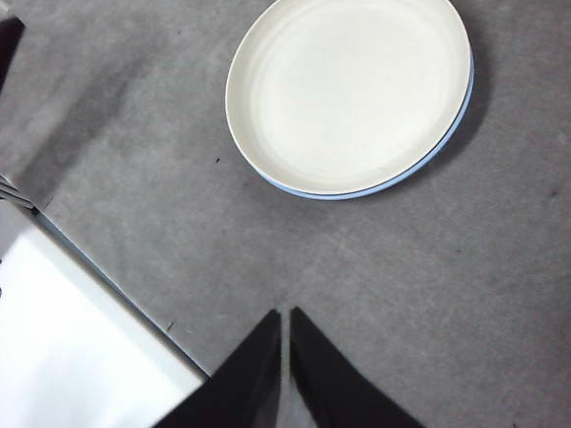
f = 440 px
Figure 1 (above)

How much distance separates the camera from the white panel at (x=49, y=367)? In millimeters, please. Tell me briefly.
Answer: 414 mm, roughly.
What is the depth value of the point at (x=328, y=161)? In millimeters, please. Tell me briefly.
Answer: Approximately 373 mm.
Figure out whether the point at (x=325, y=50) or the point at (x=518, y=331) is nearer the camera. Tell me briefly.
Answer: The closer one is the point at (x=518, y=331).
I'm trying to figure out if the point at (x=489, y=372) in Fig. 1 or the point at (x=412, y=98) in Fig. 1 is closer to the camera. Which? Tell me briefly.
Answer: I'd say the point at (x=489, y=372) in Fig. 1.
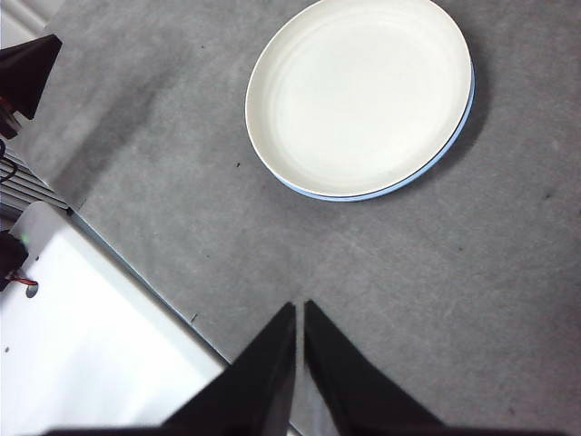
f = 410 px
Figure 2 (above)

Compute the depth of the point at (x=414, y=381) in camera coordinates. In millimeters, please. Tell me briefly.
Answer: Close to 299 mm.
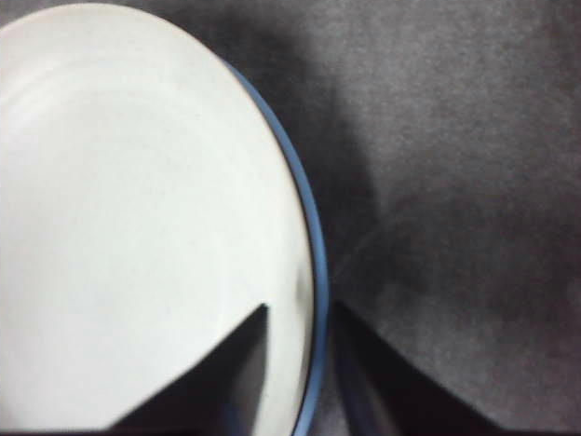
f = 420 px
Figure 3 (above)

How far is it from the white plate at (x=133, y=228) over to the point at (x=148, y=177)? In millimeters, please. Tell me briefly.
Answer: Straight line: 21 mm.
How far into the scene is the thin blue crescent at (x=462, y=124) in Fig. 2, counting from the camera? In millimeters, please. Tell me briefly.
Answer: It's 321 mm away.
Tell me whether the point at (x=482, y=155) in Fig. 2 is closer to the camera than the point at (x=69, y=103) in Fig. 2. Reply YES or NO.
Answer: YES
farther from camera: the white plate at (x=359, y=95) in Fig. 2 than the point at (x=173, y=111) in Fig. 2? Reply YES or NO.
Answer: NO
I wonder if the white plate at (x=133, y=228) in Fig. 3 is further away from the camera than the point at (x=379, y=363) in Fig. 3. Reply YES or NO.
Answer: YES
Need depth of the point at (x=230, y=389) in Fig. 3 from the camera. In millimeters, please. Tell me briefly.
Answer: Depth: 80 mm.
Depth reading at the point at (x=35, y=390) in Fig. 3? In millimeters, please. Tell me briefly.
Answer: The camera is 191 mm from the point at (x=35, y=390) in Fig. 3.
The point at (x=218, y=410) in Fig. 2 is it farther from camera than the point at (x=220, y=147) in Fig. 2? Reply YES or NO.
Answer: NO
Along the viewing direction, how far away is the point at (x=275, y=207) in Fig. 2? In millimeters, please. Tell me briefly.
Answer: The depth is 393 mm.
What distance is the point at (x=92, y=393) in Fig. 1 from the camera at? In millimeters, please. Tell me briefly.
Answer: Looks like 387 mm.
